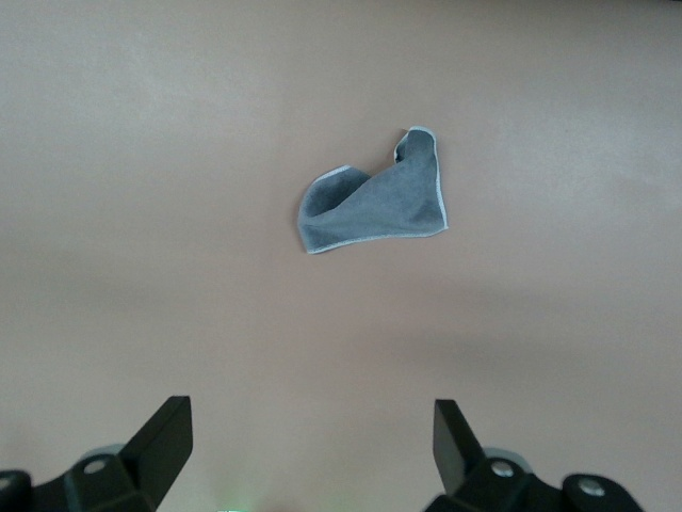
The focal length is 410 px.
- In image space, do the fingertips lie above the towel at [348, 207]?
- No.
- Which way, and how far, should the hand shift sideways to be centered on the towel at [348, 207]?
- 0.021 m to the right.
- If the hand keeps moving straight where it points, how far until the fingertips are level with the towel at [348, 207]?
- 0.380 m.
